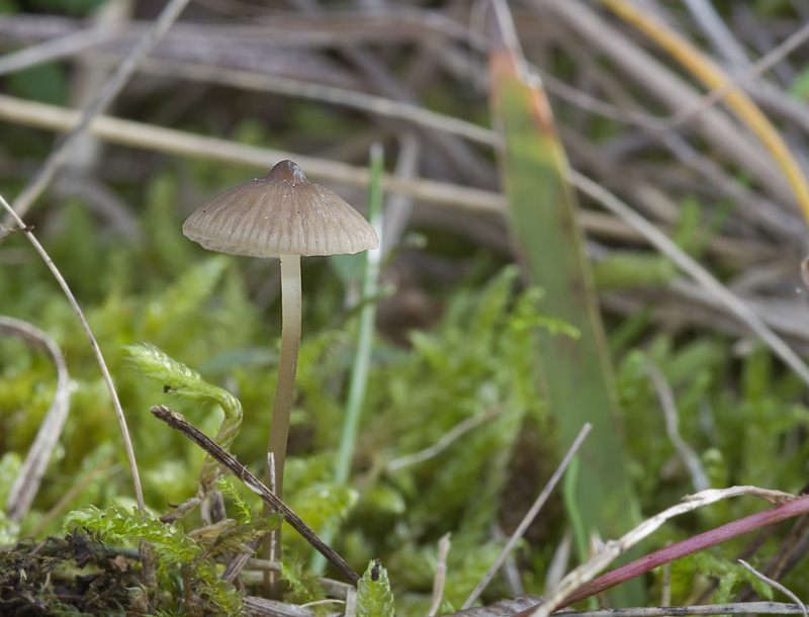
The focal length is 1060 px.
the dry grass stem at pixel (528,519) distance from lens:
0.085 meters
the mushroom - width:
0.013 meters
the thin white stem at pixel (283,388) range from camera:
0.080 meters
